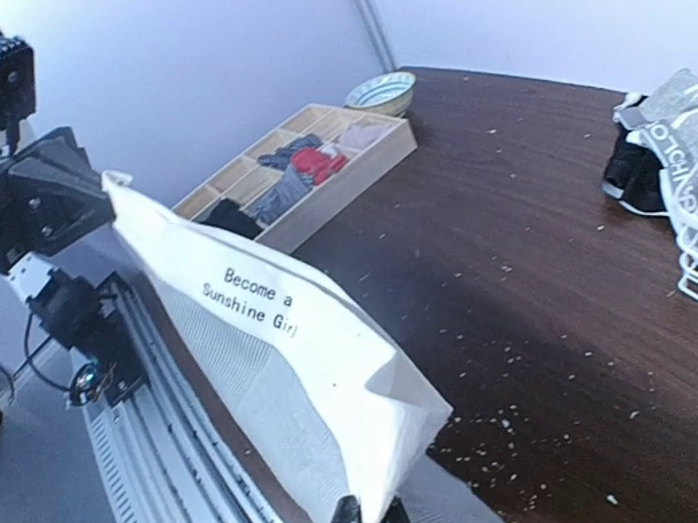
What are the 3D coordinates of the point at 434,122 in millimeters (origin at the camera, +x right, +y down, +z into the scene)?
(135, -223, 691)

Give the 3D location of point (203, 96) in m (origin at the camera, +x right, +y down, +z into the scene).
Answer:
(-0.263, -0.297, 0.754)

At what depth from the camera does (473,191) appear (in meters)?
0.536

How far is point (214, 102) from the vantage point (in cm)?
76.9

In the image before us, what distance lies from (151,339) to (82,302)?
4.55 inches

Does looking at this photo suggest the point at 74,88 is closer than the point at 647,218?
No

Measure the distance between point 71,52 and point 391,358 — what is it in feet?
2.497

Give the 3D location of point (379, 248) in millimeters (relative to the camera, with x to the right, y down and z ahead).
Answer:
(36, -15, 529)

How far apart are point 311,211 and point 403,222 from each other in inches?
4.83

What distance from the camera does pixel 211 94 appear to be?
76.1 centimetres

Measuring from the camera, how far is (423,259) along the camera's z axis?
48.9cm

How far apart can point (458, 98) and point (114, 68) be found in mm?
587

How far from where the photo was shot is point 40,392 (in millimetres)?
611

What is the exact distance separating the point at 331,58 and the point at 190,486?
0.814 meters

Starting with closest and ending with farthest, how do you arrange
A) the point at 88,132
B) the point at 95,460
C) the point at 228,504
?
1. the point at 228,504
2. the point at 95,460
3. the point at 88,132

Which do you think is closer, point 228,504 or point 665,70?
point 228,504

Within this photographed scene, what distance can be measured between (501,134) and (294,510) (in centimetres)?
53.6

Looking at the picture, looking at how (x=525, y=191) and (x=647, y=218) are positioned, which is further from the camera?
(x=525, y=191)

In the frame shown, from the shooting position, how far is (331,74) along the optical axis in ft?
2.915

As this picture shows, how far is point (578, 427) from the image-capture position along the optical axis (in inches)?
11.66

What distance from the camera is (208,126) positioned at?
0.779 metres

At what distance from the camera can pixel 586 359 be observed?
0.331 m

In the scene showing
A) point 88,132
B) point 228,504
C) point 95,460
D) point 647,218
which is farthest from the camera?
point 88,132
